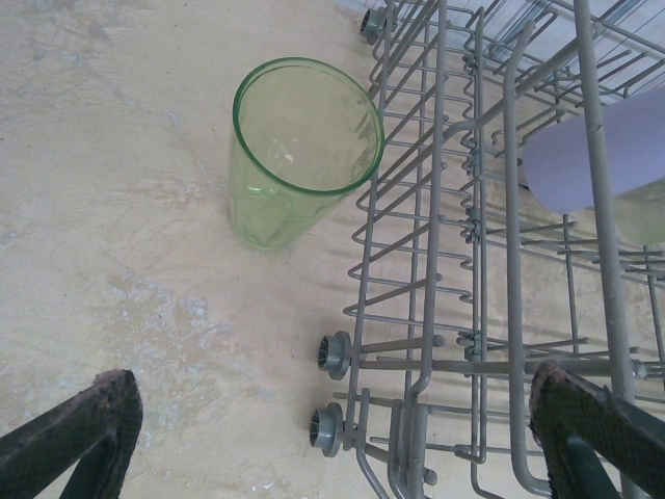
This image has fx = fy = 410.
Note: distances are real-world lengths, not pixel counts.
Kindly provide the distance between pixel (238,364) and pixel (44,233).
Answer:
16.6 centimetres
depth of pixel (44,233)
Answer:
28.3 centimetres
Give an estimate of the distance between pixel (225,225) and pixel (55,211).
Answer:
12.1 centimetres
farther from camera: pixel (238,364) or pixel (387,286)?
Answer:
Pixel (387,286)
Guess how far pixel (436,417) is from the lens.
Answer:
33.5 centimetres
